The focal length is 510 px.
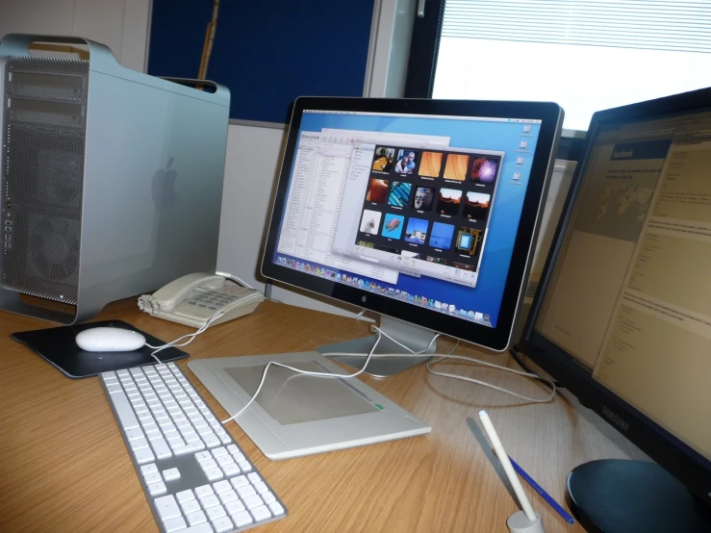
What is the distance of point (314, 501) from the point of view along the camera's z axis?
0.48 meters

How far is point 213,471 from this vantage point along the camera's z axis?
48 cm

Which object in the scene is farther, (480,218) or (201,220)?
(201,220)

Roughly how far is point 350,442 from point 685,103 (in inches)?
20.6

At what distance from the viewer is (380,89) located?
1.25 meters

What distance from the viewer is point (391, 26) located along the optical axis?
4.04 feet

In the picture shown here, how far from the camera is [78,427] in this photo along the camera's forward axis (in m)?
0.56

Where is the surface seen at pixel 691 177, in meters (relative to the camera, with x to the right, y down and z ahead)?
(0.35, -0.09, 0.52)

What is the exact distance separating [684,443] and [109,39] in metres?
1.70

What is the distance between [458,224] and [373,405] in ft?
0.97

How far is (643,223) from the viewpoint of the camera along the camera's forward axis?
58 cm

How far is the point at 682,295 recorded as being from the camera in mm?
496

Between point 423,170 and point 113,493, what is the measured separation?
1.97 feet

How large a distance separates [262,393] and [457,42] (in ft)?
3.75

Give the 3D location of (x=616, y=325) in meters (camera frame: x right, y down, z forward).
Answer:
(0.29, 0.07, 0.58)

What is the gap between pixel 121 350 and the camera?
2.44 feet

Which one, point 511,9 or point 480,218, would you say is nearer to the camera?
point 480,218

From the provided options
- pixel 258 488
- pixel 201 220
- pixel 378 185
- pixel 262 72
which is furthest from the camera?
pixel 262 72

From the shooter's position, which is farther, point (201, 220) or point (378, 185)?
point (201, 220)

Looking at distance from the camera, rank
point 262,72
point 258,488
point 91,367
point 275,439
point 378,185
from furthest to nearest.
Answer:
1. point 262,72
2. point 378,185
3. point 91,367
4. point 275,439
5. point 258,488

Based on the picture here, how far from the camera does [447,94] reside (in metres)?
1.41

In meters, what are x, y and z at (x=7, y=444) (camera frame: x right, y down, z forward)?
(-0.35, 0.18, 0.51)

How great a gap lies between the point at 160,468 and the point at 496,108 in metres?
0.64
